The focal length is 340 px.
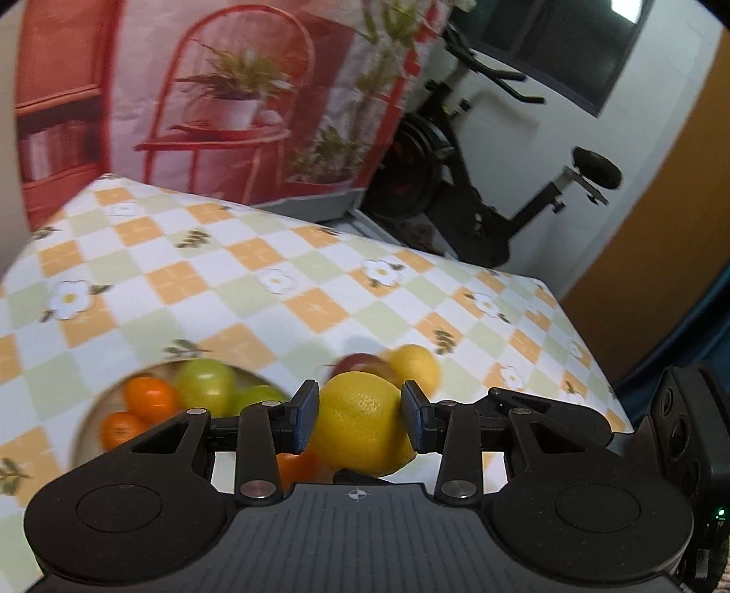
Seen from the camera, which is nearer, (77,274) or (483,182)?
(77,274)

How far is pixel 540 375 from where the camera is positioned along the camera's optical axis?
434mm

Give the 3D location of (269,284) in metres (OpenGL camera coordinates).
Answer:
(-0.099, 0.027, -0.376)

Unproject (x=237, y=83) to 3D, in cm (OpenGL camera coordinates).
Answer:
(-28.3, 53.1, -64.3)

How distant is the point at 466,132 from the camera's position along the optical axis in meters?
1.38

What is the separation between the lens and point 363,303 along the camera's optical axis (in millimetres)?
412

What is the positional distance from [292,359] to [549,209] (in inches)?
55.51

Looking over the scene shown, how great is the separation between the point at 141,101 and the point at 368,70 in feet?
2.30

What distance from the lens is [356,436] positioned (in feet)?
0.48

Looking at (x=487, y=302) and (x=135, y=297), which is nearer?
(x=135, y=297)

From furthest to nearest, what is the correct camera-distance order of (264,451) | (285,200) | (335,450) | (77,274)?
1. (285,200)
2. (77,274)
3. (335,450)
4. (264,451)

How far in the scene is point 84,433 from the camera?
16.8 cm

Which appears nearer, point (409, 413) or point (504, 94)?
point (409, 413)

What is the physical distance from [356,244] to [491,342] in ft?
0.79

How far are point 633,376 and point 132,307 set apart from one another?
1.16 meters

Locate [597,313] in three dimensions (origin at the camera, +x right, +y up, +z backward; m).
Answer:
(0.681, -0.015, -0.801)

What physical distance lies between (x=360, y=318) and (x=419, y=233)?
119.6 centimetres

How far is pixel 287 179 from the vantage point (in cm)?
102.2

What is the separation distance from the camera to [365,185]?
1367mm

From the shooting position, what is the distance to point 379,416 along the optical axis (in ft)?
0.49

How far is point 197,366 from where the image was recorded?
0.22 meters

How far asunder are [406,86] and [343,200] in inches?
20.78

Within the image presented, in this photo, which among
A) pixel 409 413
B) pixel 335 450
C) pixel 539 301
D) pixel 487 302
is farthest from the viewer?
pixel 539 301
